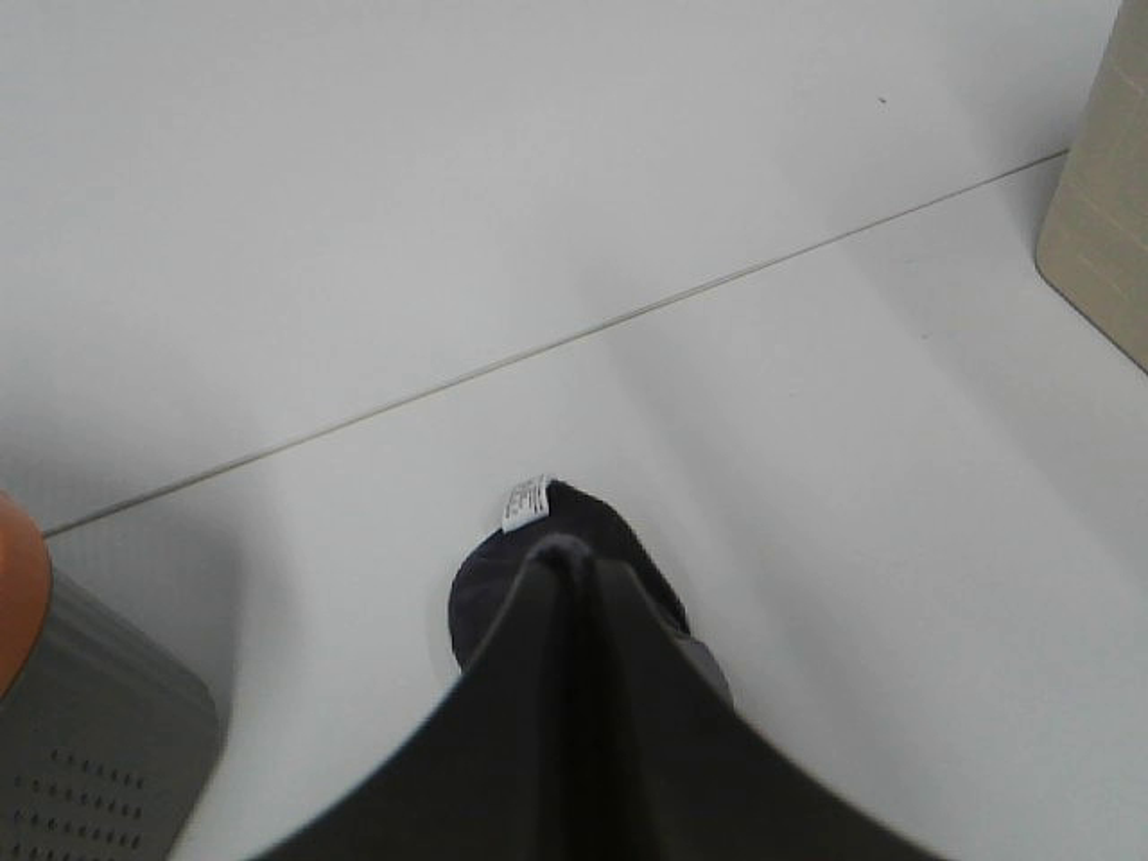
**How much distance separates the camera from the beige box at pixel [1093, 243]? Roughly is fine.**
roughly 47 centimeters

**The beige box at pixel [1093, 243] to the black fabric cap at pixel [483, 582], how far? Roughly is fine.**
roughly 36 centimeters

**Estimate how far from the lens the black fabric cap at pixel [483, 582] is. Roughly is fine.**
roughly 45 centimeters

